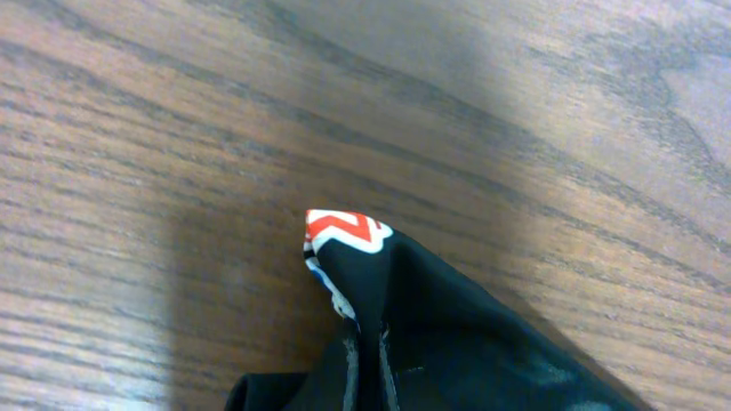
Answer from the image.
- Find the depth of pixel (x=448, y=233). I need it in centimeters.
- I'd estimate 10.6 centimeters.
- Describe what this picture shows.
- A dark piece of fabric with a red, white and blue patterned edge is bunched up on a brown wood-grain surface.
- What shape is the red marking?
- A zigzag
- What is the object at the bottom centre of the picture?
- A dark cloth
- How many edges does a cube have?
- A cube has 12 edges.
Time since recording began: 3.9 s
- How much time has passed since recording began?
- 3.9 seconds have passed since recording began.
